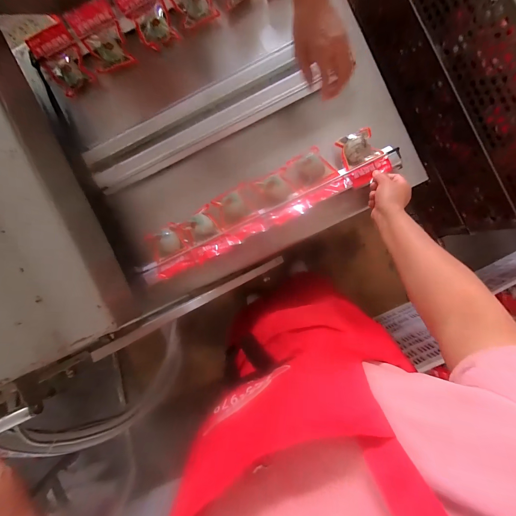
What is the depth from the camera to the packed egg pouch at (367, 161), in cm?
54.9
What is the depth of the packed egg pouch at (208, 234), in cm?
56.9
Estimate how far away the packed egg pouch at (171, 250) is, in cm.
57.0
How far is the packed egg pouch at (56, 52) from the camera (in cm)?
54.8
